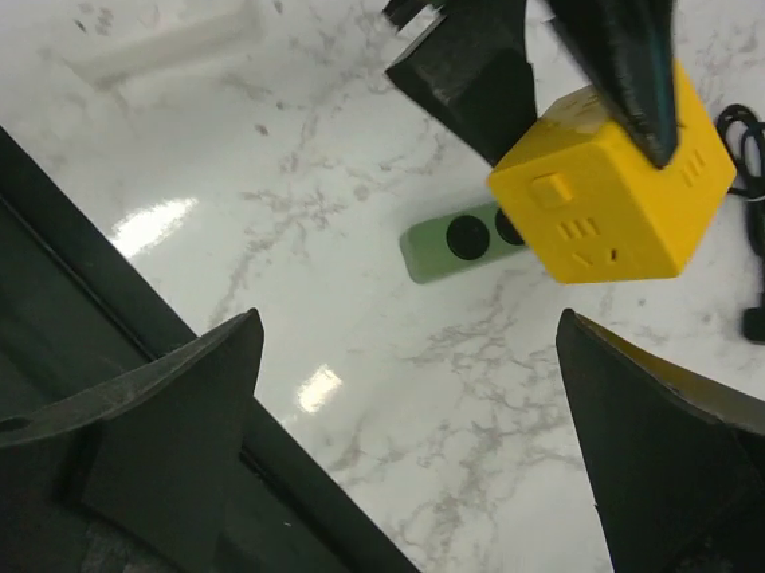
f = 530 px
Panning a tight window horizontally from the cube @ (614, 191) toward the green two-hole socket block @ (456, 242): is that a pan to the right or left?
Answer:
left
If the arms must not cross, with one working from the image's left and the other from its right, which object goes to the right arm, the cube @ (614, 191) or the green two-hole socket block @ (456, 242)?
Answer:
the cube
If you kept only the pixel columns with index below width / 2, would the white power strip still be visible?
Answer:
yes
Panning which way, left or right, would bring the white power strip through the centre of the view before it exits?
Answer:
left
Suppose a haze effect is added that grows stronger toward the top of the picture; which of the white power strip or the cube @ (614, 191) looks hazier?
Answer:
the white power strip
